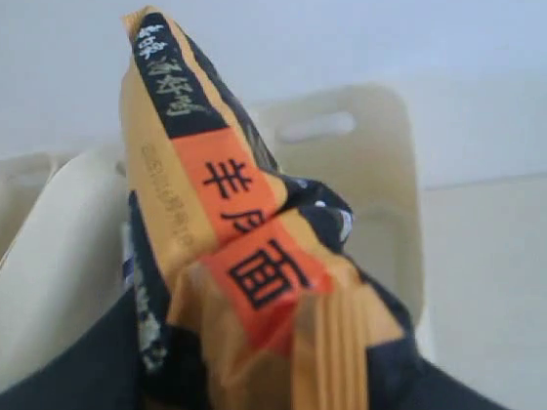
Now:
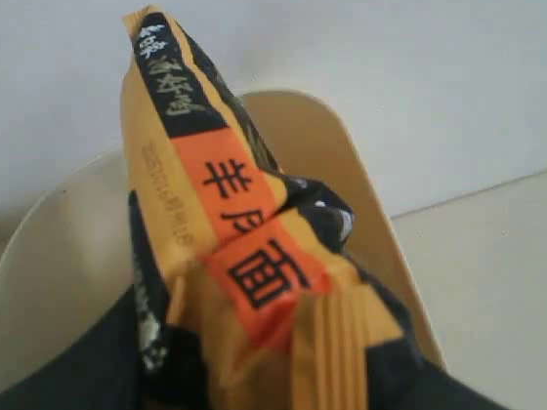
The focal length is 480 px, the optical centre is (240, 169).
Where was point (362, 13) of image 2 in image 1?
[435, 59]
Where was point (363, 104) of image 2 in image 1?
[426, 109]
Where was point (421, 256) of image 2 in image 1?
[442, 213]
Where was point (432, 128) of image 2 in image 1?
[464, 132]
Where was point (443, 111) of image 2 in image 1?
[472, 123]
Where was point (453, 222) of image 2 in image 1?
[468, 197]
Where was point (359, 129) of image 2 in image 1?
[420, 123]
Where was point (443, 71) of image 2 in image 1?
[475, 99]
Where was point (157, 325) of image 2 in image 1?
moved
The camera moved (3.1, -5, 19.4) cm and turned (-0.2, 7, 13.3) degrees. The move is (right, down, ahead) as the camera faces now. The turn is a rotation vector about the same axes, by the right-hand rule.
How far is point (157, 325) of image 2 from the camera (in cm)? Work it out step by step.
In image 1: it moved, so can't triangulate
Estimated depth ≈ 7.4 cm
